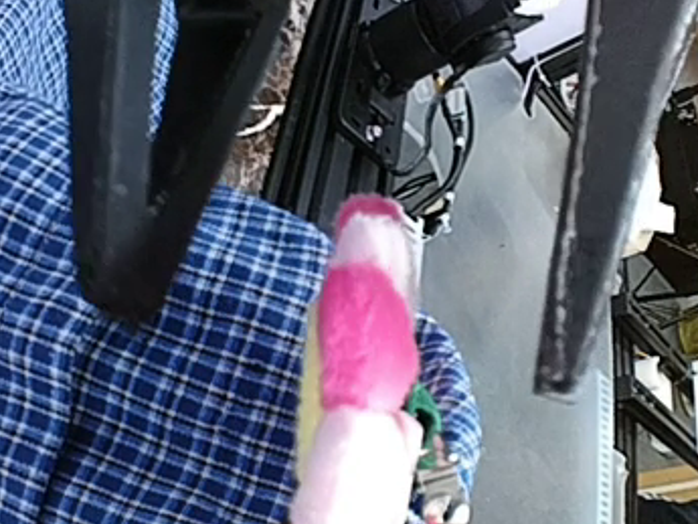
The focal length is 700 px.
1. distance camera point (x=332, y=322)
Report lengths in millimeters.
Its depth is about 78mm.
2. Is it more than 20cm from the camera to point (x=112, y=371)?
Nope
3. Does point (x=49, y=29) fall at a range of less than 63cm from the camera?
Yep
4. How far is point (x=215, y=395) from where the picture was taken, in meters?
Roughly 0.126m.
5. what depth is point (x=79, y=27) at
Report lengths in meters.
Approximately 0.079m.
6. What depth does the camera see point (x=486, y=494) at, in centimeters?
About 53.2cm from the camera.
